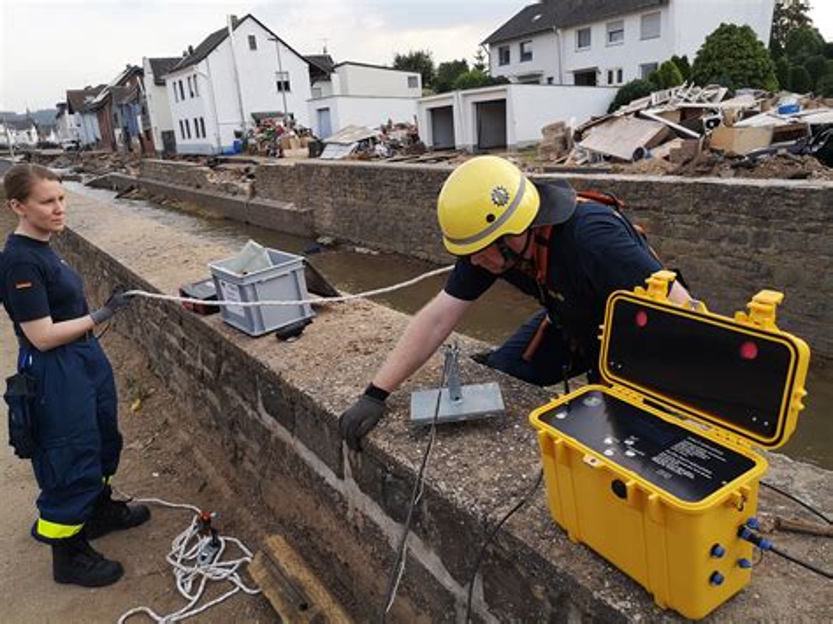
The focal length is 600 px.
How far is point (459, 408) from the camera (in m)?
2.37
